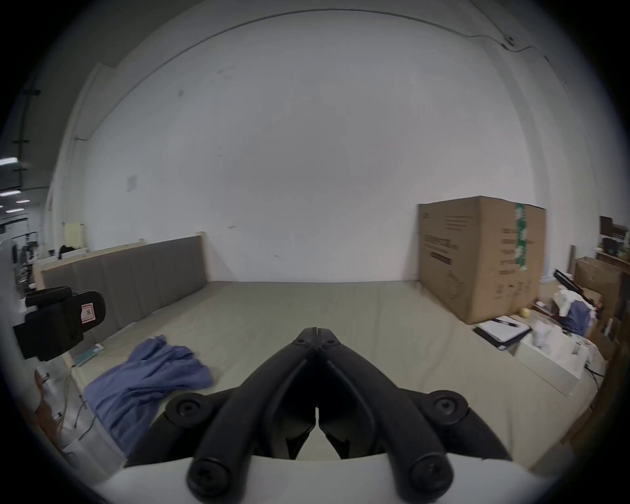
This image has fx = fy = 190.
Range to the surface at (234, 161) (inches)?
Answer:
It's 44.8 in away.
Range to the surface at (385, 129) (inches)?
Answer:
It's 39.2 in away.
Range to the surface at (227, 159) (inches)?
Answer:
It's 44.8 in away.
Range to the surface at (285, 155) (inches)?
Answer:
It's 43.3 in away.
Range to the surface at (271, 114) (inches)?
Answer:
It's 41.4 in away.
